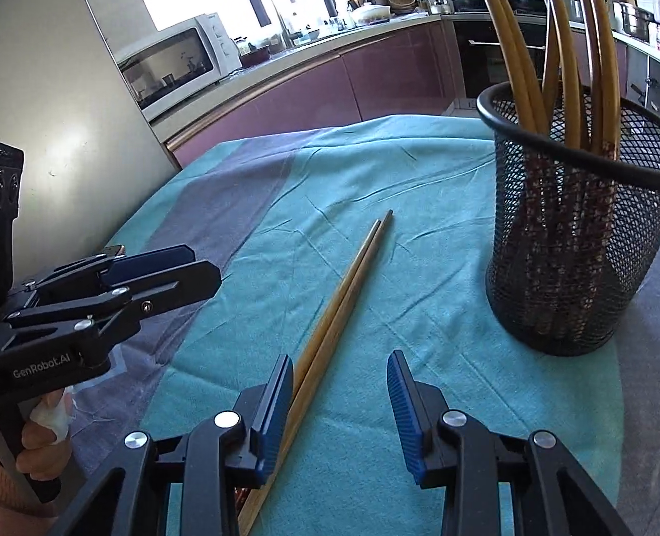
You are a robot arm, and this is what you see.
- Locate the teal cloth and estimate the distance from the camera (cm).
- x=387, y=517, 8.6 centimetres
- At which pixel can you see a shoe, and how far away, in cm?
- no shoe visible
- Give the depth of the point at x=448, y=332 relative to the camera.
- 13.3 centimetres
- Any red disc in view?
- no
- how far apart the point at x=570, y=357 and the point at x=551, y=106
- 10.9 centimetres
